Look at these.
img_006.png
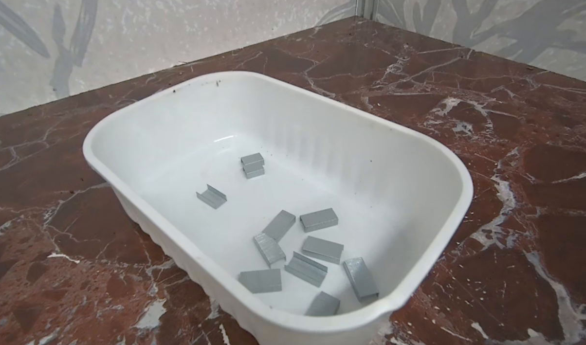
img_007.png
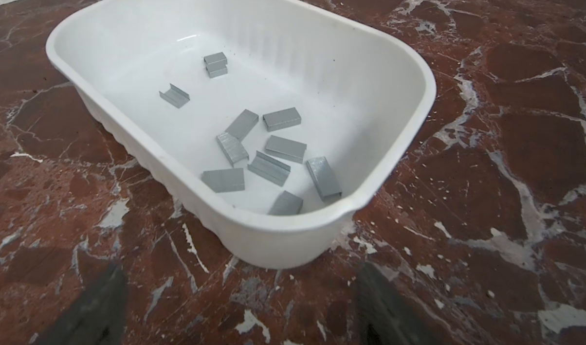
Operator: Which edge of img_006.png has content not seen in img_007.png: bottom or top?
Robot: top
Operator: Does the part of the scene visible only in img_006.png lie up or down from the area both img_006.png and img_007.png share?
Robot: up
